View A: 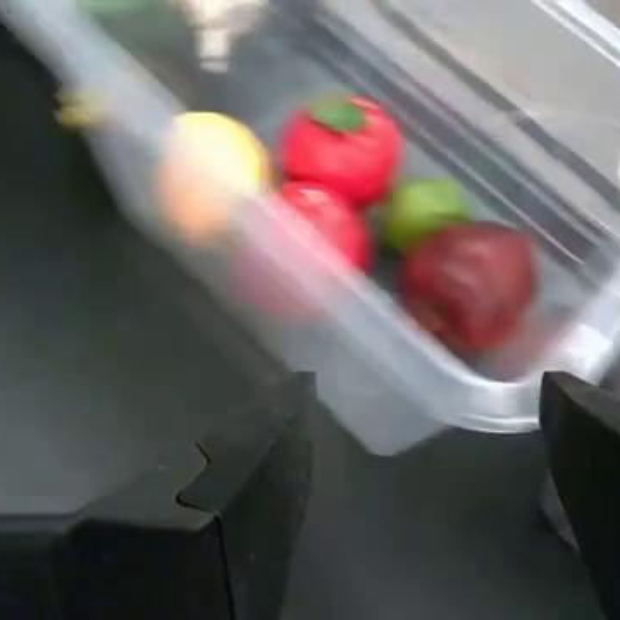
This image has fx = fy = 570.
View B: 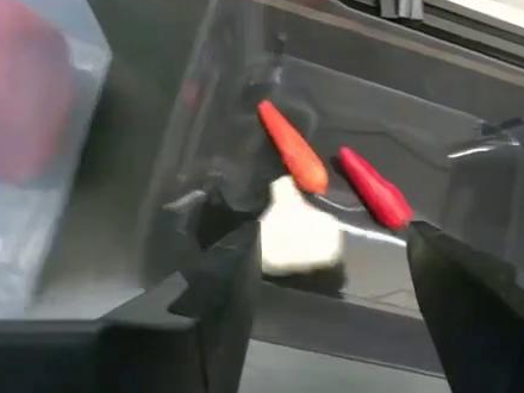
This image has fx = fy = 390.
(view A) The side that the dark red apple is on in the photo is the right.
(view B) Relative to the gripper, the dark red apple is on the left.
